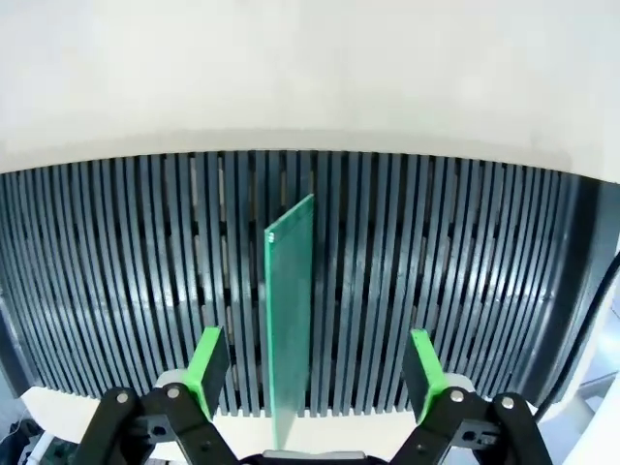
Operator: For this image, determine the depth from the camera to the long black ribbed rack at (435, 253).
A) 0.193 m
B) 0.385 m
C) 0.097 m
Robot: A) 0.193 m
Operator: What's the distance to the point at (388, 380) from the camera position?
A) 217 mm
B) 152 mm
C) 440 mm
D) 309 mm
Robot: A) 217 mm
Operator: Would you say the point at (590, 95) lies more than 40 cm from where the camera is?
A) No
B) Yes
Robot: A) No
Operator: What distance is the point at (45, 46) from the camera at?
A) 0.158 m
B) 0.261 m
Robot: A) 0.158 m
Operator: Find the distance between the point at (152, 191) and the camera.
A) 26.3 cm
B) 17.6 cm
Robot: B) 17.6 cm
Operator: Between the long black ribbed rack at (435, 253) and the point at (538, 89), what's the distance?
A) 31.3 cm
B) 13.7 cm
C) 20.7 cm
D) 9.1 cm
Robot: B) 13.7 cm
